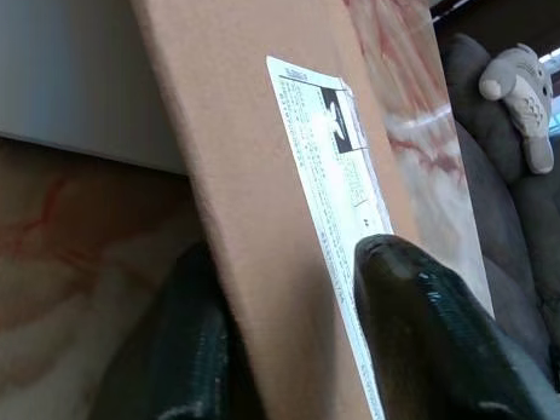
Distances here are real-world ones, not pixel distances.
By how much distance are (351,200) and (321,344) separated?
0.223ft

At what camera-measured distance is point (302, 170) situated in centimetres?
12.0

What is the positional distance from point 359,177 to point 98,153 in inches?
3.71

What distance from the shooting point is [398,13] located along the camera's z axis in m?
0.383

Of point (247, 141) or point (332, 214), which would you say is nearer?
point (247, 141)

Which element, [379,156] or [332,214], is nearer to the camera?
[332,214]

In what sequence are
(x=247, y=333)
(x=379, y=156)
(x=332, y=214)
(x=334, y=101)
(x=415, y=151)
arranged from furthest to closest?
(x=415, y=151)
(x=379, y=156)
(x=334, y=101)
(x=332, y=214)
(x=247, y=333)

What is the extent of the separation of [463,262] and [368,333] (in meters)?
0.237

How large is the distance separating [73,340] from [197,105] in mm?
51

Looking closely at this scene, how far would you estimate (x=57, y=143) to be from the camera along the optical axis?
0.095 meters

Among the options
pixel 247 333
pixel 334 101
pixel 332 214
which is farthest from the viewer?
pixel 334 101

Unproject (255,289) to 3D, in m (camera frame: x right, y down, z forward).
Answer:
(-0.004, 0.012, 0.075)

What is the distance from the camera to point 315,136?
0.454 feet

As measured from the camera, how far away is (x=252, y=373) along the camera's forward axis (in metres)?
0.069

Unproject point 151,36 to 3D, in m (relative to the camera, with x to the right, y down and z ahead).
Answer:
(-0.018, -0.024, 0.069)

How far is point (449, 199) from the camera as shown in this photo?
32.4 cm

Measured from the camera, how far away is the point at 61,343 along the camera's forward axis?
8.8 centimetres

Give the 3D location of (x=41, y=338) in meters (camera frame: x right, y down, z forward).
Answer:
(-0.043, 0.023, 0.086)

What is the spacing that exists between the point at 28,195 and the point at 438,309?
0.250 feet

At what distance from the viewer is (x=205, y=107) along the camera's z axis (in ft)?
0.253

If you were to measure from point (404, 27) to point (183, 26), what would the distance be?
0.344 meters

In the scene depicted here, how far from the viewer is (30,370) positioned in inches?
3.27

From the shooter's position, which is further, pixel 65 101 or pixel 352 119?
pixel 352 119
